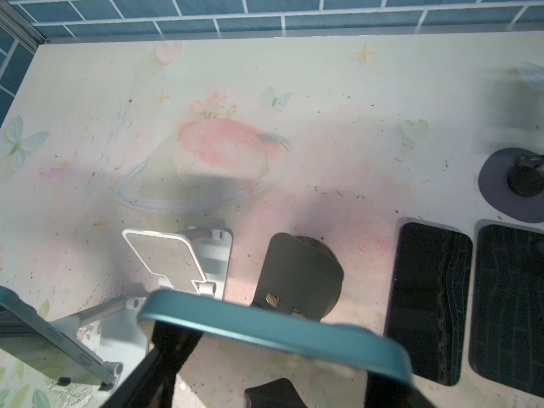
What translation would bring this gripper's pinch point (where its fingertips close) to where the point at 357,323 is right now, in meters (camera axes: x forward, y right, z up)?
(0.170, 0.102, -0.073)

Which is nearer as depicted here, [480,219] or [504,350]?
[504,350]

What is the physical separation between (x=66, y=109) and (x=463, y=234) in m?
0.658

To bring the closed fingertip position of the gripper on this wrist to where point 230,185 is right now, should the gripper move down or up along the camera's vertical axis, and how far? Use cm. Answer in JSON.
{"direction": "up", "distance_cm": 7.8}

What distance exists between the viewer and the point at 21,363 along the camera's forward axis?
0.288 meters

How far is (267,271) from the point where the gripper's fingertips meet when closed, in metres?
0.130

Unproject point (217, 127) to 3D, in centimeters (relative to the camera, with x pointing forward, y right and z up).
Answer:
(36.3, -8.8, 11.2)

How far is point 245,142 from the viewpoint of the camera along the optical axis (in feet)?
1.143

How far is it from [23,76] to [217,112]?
46.5 cm

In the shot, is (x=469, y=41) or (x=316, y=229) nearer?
(x=316, y=229)

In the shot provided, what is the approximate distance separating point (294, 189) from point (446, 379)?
246 mm

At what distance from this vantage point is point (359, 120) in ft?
1.108

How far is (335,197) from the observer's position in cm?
30.9

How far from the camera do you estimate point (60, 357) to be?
0.183 m

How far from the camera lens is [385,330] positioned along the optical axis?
257 millimetres

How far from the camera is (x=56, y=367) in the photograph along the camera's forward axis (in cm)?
19.8

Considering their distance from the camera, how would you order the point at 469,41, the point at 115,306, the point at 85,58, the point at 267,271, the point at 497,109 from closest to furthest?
the point at 267,271 < the point at 115,306 < the point at 497,109 < the point at 469,41 < the point at 85,58

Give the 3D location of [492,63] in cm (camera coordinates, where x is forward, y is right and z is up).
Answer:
(34.1, 30.0, 17.9)

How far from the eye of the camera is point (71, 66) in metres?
0.453

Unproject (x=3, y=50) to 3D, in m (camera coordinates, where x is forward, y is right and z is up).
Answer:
(0.425, -0.528, 0.282)

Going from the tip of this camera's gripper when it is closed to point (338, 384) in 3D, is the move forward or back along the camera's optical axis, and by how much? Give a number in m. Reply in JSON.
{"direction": "back", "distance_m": 0.023}

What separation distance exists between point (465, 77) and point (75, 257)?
0.611m

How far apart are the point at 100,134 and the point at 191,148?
0.601 feet

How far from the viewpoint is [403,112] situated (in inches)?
13.15

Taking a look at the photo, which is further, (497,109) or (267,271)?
(497,109)

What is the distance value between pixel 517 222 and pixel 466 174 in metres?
0.069

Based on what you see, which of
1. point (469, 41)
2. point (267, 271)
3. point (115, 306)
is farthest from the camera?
point (469, 41)
